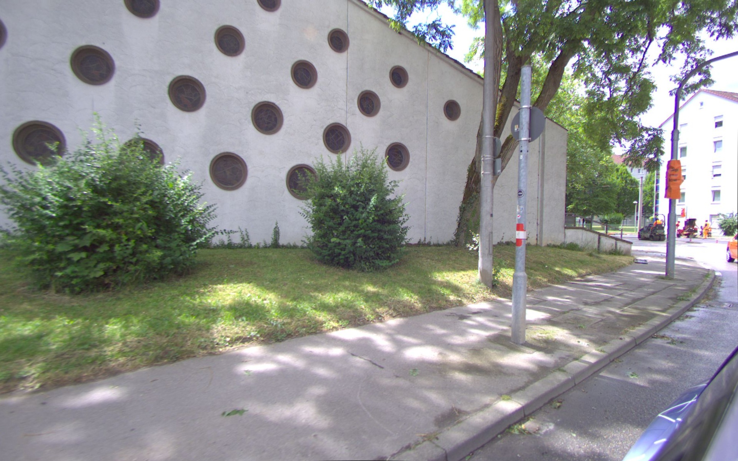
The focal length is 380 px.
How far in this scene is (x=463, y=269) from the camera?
816 cm

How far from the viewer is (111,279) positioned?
4890 mm

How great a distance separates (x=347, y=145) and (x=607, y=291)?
7.51 meters

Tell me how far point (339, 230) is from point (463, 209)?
176 inches

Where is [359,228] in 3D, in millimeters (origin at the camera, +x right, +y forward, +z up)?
(-76, 7214, -42)

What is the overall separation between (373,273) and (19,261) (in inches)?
196

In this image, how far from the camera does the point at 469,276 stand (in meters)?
7.77

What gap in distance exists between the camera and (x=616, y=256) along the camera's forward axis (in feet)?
45.9

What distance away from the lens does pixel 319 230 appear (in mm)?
7921

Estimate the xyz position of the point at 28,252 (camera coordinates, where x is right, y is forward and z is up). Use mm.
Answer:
(-4126, 4691, -317)

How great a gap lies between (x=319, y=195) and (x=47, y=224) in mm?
4338

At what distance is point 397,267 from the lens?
7781 mm

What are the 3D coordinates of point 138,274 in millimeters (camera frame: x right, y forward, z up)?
(-2980, 5033, -618)

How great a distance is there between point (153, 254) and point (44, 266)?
1246mm

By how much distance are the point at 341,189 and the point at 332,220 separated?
2.12 ft

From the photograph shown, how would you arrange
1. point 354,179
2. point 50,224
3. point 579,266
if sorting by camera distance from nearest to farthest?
1. point 50,224
2. point 354,179
3. point 579,266

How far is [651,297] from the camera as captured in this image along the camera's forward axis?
24.8 feet

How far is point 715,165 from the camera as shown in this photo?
1744 inches

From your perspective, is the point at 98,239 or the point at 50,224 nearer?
the point at 50,224

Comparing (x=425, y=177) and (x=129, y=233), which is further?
(x=425, y=177)

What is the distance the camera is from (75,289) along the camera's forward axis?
468 centimetres

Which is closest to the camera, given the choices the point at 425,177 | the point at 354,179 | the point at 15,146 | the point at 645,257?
the point at 354,179

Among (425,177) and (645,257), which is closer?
(425,177)
